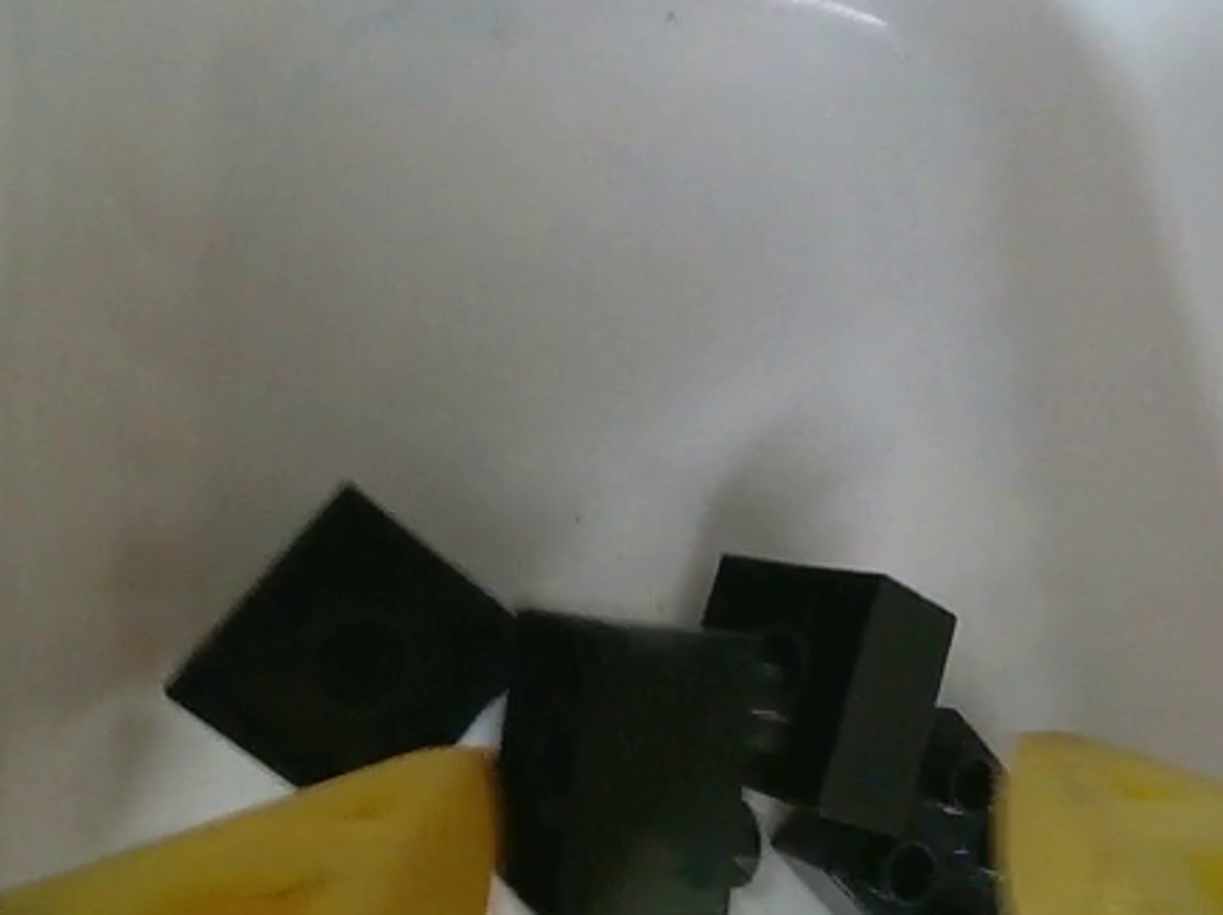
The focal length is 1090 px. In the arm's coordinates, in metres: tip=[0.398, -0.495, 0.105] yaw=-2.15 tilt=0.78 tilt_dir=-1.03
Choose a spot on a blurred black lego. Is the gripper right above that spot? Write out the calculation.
Blurred black lego: at (633, 773)
Going straight down, the gripper lands at: (697, 780)
Gap right in the picture ≈ -0.007 m
Gap up in the picture ≈ 0.001 m
Picture right, in the arm's axes = (cos(yaw), sin(yaw)) = (cos(-2.15), sin(-2.15)) = (-0.547, -0.837)
Picture up, in the arm's axes = (-sin(yaw), cos(yaw)) = (0.837, -0.547)
Move = gap right × picture right + gap up × picture up = -0.007 × (-0.547, -0.837) + 0.001 × (0.837, -0.547) = (0.005, 0.005) m
Goal = tip + move = (0.398, -0.495) + (0.005, 0.005) = (0.403, -0.490) m
Length of the move = √(0.005² + 0.005²) = 0.007 m
Lined up (within 0.02 m)? 0.007 < 0.02, so yes
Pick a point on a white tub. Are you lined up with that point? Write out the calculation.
White tub: at (664, 174)
Going straight down, the gripper lands at: (697, 780)
Gap right in the picture ≈ 0.017 m (measured in the arm's xy plane; from this camera angle, the point appears left of the landing spot)
Gap up in the picture ≈ 0.091 m
Picture right, in the arm's axes = (cos(yaw), sin(yaw)) = (cos(-2.15), sin(-2.15)) = (-0.547, -0.837)
Picture up, in the arm's axes = (-sin(yaw), cos(yaw)) = (0.837, -0.547)
Move = gap right × picture right + gap up × picture up = 0.017 × (-0.547, -0.837) + 0.091 × (0.837, -0.547) = (0.067, -0.064) m
Goal = tip + move = (0.398, -0.495) + (0.067, -0.064) = (0.465, -0.559) m
Length of the move = √(0.067² + (-0.064)²) = 0.093 m
Lined up (within 0.02 m)? 0.093 ≥ 0.02, so no
